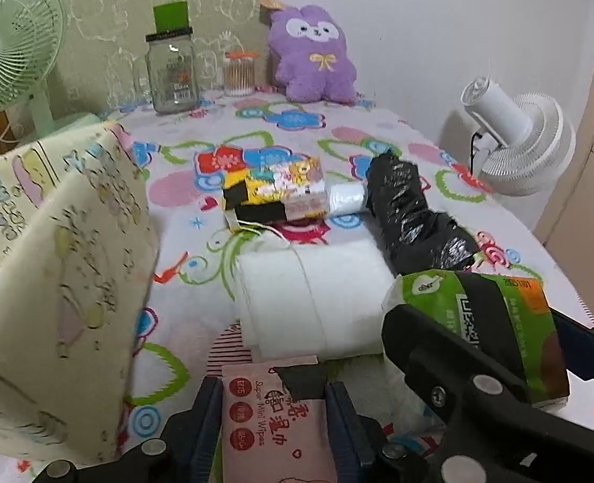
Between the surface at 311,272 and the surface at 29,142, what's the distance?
Looks like 21.3 in.
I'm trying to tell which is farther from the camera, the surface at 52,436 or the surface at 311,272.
I think the surface at 311,272.
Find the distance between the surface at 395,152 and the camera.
That's 14.2 in.
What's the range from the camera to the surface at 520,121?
21.8 in, roughly.
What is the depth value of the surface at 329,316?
5.9 in from the camera.
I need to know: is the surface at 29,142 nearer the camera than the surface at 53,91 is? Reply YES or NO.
YES
